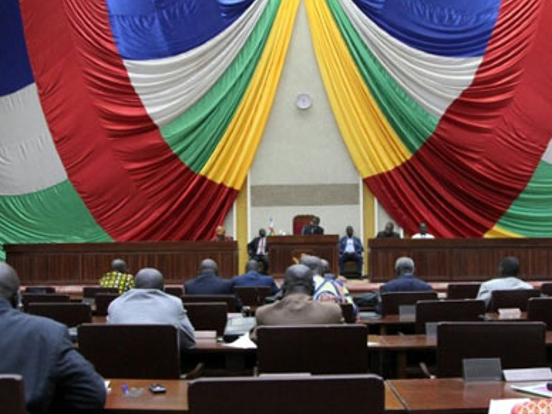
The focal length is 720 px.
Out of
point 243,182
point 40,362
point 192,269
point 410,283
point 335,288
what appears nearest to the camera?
point 40,362

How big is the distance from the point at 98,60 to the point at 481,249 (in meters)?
7.02

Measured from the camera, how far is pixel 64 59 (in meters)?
12.4

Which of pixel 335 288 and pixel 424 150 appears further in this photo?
pixel 424 150

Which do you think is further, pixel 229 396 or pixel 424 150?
pixel 424 150

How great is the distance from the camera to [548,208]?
12075 mm

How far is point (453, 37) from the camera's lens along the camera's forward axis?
11947 mm

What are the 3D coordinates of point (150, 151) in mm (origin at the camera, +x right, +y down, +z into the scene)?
(-2125, -937, 12214)

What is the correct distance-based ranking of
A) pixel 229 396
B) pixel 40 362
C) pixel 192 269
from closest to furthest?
pixel 229 396, pixel 40 362, pixel 192 269

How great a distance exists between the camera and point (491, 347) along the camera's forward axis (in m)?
2.96

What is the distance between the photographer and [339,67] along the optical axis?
12.4 meters

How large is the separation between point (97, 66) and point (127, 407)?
10.7 meters

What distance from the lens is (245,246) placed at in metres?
13.0

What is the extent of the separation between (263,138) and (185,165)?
63.5 inches

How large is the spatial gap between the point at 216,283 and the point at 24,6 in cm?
855

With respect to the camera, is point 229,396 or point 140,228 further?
point 140,228

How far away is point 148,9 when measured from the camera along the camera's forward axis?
12282 mm

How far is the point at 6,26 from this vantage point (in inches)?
499

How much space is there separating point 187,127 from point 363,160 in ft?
10.2

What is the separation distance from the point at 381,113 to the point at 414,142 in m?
0.77

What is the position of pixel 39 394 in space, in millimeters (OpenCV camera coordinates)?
(-665, 528, 2031)

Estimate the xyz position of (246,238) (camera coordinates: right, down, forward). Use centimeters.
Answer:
(-52, 56, 1294)

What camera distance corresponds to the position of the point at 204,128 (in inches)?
483
